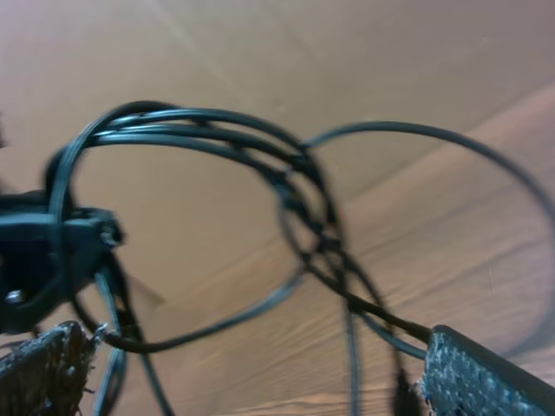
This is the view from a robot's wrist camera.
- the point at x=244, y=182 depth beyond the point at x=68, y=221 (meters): 0.612
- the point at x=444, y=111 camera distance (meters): 0.596
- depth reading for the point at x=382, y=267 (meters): 0.543
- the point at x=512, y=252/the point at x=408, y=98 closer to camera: point at x=512, y=252
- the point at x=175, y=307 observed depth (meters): 1.053
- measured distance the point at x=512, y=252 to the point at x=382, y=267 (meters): 0.172
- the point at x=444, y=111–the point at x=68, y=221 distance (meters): 0.579
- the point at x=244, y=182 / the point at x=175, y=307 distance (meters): 0.486
